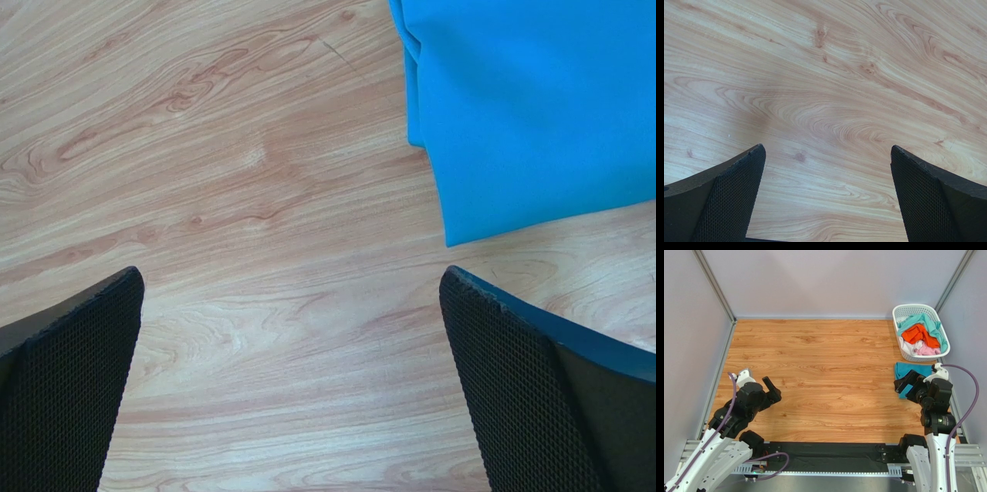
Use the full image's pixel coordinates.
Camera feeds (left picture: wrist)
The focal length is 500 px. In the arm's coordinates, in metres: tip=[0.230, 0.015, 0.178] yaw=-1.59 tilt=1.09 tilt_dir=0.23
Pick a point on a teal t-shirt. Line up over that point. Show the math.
Teal t-shirt: at (609, 75)
Going straight down, the gripper lands at: (415, 279)
Gap right in the image ≈ 0.103 m
Gap up in the image ≈ 0.092 m
Image right, in the arm's axes = (cos(yaw), sin(yaw)) = (cos(-1.59), sin(-1.59)) = (-0.019, -1.000)
Image up, in the arm's axes = (-sin(yaw), cos(yaw)) = (1.000, -0.019)
Move = gap right × image right + gap up × image up = 0.103 × (-0.019, -1.000) + 0.092 × (1.000, -0.019) = (0.090, -0.105) m
Target = tip + move = (0.230, 0.015) + (0.090, -0.105) = (0.320, -0.090) m
Distance to move = √(0.090² + (-0.105)²) = 0.138 m
Lined up before the move (within 0.02 m)? 0.138 ≥ 0.02, so no
